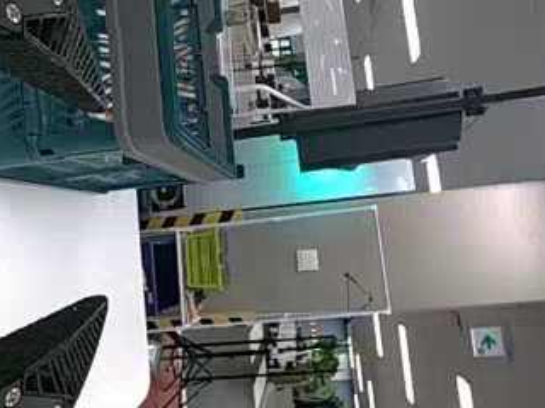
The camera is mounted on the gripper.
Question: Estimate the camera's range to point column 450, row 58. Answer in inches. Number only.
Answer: 141.2

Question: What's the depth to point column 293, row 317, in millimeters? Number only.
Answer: 2130

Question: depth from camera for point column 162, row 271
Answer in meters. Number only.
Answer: 2.053

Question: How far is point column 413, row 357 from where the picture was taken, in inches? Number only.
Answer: 183.3

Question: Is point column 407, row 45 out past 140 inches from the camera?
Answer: yes

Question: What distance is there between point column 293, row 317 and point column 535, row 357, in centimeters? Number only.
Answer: 179.7

